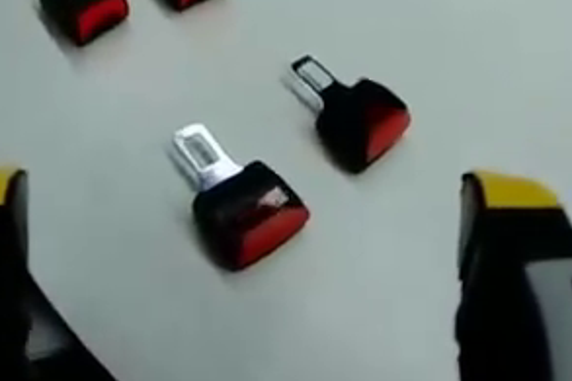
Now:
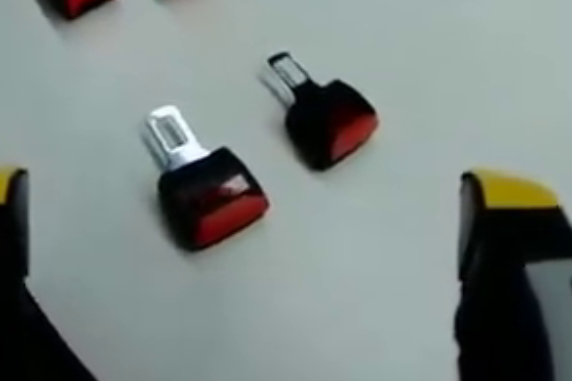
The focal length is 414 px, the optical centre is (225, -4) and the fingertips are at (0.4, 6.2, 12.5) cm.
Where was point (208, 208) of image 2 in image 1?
[248, 225]
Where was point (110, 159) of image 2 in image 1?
[139, 183]
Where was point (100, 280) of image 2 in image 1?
[142, 309]
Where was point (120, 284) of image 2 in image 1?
[163, 312]
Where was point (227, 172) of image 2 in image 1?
[263, 187]
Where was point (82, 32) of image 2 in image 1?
[95, 56]
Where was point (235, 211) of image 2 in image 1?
[276, 226]
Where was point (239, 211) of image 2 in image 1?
[280, 226]
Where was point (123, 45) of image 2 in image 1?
[139, 66]
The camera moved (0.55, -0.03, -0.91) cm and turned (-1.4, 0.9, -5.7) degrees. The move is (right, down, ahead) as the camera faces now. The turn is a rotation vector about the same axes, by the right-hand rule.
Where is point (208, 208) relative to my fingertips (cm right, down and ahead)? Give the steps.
Same point in image 1: (248, 225)
Lens distortion: too large to triangulate
Depth: about 19.5 cm
Right of the camera: about -0.9 cm
Down from the camera: about 11.0 cm
Offset = (right, down, depth) - fingertips = (-0.9, 11.0, 19.5) - (0.4, 6.2, 12.5) = (-1.3, 4.8, 7.0) cm
Would the fingertips close on that exact spot? no
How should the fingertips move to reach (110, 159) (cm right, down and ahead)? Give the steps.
Same point in image 1: (139, 183)
Lens distortion: too large to triangulate
Depth: about 23.0 cm
Right of the camera: about -7.0 cm
Down from the camera: about 9.8 cm
Offset = (right, down, depth) - fingertips = (-7.0, 9.8, 23.0) - (0.4, 6.2, 12.5) = (-7.4, 3.6, 10.5) cm
Would the fingertips close on that exact spot? no
